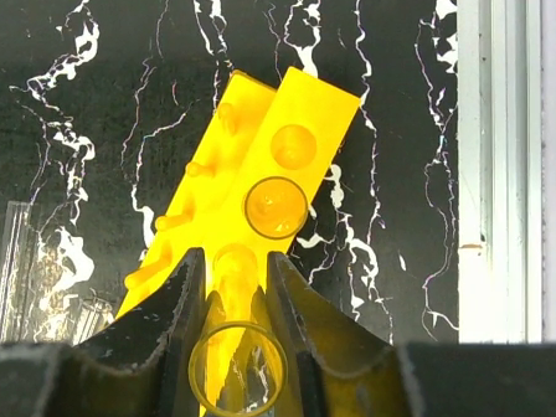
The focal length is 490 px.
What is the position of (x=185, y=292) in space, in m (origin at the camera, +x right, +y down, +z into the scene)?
(-0.020, 0.018, 0.106)

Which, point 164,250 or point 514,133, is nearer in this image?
point 164,250

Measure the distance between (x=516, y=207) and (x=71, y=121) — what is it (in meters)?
0.315

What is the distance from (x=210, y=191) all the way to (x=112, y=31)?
13.2 centimetres

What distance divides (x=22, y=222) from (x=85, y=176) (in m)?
0.054

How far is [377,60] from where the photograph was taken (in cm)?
32.5

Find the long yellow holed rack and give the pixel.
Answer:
(268, 160)

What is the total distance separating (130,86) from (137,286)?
0.441ft

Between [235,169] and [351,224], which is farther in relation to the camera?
[351,224]

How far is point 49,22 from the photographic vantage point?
32.1 centimetres

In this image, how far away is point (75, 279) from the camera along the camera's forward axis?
12.79 inches

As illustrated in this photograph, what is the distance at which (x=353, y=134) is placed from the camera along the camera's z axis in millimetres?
326

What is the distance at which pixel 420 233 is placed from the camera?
1.075 ft

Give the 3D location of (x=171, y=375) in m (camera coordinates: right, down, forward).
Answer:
(-0.017, 0.027, 0.077)

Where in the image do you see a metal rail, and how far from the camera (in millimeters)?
(498, 106), 341 millimeters

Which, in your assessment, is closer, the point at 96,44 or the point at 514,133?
the point at 96,44

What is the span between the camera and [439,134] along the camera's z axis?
1.071ft

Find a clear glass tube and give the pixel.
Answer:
(237, 371)

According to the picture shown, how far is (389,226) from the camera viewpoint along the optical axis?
1.073 ft

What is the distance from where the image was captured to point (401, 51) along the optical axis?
1.066ft
